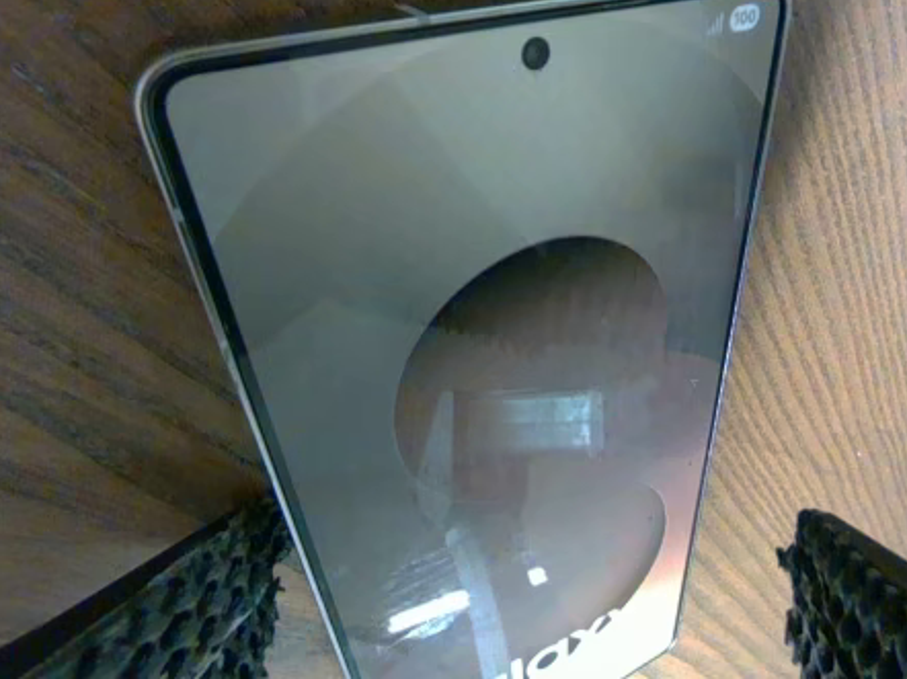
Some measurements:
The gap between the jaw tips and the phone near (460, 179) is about 0.053 metres.
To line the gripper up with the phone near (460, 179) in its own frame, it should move 0.008 metres to the left and 0.052 metres up.
